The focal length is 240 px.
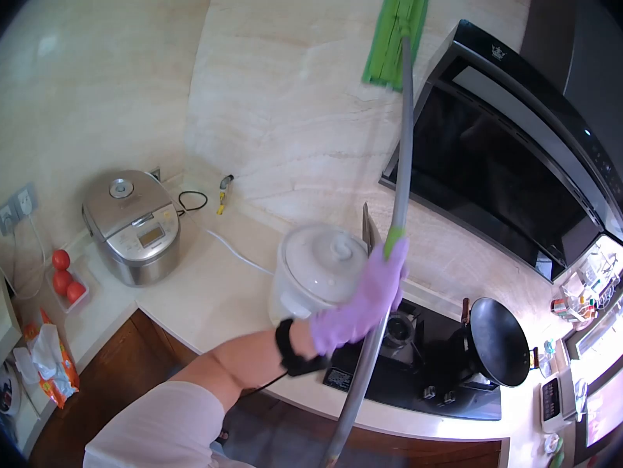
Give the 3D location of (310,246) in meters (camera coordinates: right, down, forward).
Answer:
(-0.002, 0.028, 0.550)

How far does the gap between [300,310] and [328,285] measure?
8.1 centimetres

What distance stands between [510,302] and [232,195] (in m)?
1.358

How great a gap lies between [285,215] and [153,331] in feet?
2.376

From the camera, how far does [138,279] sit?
57.4cm

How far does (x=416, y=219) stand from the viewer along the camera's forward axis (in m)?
0.780

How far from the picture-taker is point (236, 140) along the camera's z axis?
2.779 feet

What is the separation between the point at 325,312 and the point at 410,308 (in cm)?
65.9

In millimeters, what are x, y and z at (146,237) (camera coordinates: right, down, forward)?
(-424, 11, 512)

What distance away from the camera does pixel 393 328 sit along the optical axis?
71.0cm

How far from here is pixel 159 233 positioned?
0.542 metres

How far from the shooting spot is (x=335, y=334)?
0.896ft

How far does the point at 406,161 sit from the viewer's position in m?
0.347

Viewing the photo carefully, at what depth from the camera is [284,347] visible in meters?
0.287

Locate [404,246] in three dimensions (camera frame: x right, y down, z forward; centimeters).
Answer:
(12.4, 1.6, 30.4)

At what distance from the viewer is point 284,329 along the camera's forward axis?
0.984 ft
